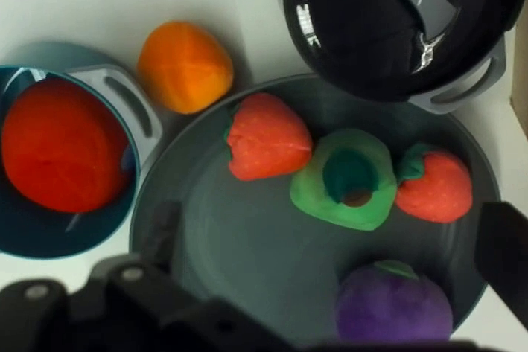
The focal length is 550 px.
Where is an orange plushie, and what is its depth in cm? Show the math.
Pixel: (63, 144)
Endpoints: (10, 108), (120, 193)
Size in the image = sqrt((120 - 10)**2 + (193 - 108)**2) = 139 px
Physical size ~ 7.7 cm
Depth = focal length * physical size / size in the image = 550 * 7.7 / 139 = 30.5 cm
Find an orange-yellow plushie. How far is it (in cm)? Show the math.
Pixel: (186, 68)
Endpoints: (157, 27), (210, 105)
Size in the image = sqrt((210 - 157)**2 + (105 - 27)**2) = 94 px
Physical size ~ 5.5 cm
Depth = focal length * physical size / size in the image = 550 * 5.5 / 94 = 32.2 cm
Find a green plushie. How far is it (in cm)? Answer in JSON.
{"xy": [346, 178], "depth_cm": 29.9}
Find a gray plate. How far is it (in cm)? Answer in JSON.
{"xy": [249, 252], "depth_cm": 40.0}
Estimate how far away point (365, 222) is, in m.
0.313
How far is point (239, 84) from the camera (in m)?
0.359
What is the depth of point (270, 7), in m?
0.341
